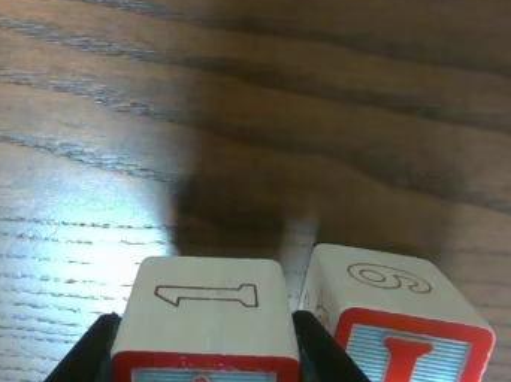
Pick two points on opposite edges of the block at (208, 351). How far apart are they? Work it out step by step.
Actual size ≈ 2.9 cm
Endpoints: (112, 351), (298, 351)
Size in the image = 298 - 112 = 186 px
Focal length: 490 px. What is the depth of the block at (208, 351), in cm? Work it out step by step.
Depth = focal length × actual size / size in the image = 490 × 2.9 / 186 = 7.6 cm
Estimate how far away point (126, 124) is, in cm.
11.4
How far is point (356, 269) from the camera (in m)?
0.106
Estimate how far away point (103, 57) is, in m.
0.110
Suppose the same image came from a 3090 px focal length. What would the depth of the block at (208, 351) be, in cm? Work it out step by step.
Depth = focal length × actual size / size in the image = 3090 × 2.9 / 186 = 48.2 cm
